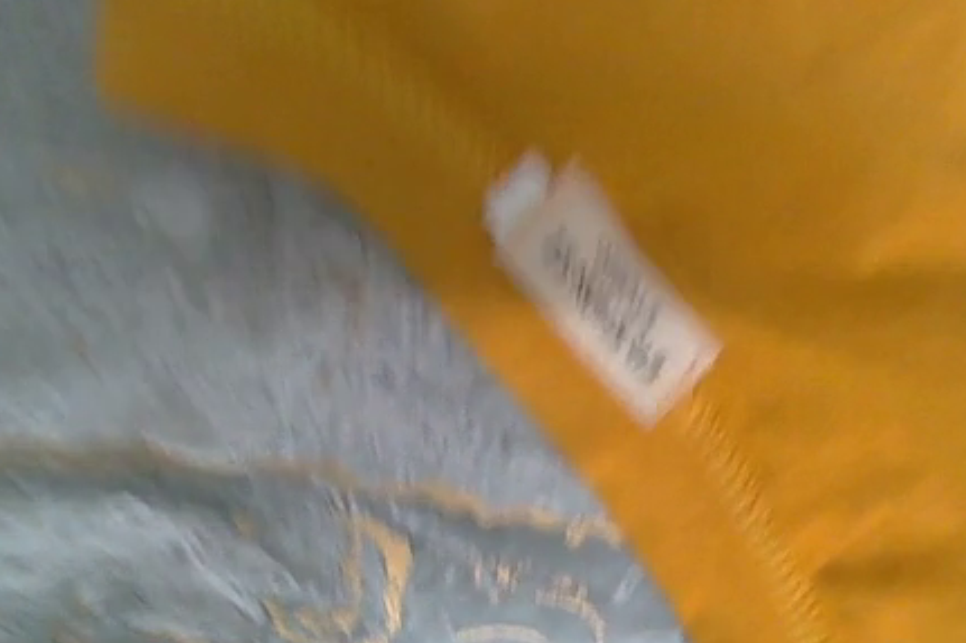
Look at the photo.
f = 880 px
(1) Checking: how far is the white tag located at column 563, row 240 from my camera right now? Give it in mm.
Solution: Its depth is about 136 millimetres.
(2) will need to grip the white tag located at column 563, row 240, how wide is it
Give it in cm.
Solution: I'd say 1.7 centimetres.
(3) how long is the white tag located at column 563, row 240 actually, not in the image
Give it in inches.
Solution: 1.8 inches or so.
